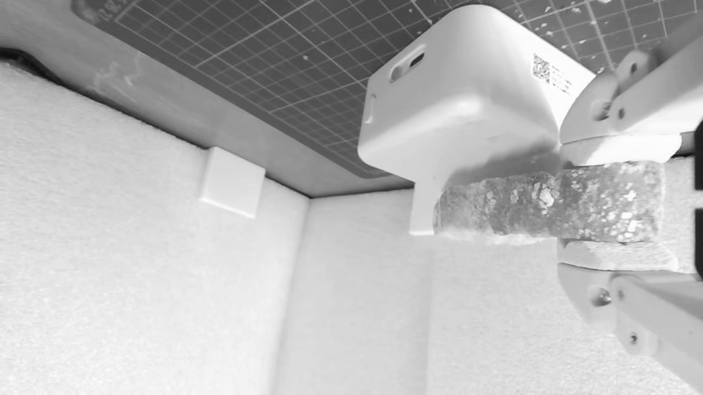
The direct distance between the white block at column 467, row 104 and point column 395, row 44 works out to 7.8 cm.
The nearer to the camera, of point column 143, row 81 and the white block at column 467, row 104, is the white block at column 467, row 104.
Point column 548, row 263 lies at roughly 35.8 cm from the camera.
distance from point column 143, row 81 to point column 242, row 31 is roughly 14.2 cm
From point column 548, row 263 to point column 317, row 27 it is 27.4 cm.
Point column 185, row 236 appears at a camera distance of 45.8 cm.
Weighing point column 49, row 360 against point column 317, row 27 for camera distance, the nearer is point column 317, row 27.
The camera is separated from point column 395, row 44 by 25.5 cm.
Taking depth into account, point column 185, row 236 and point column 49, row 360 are 16.6 cm apart.
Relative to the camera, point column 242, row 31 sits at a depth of 27.0 cm.
